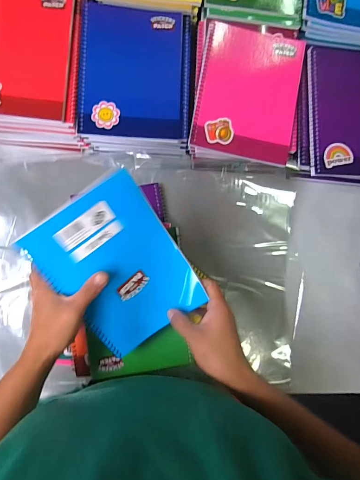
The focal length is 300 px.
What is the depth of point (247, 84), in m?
0.432
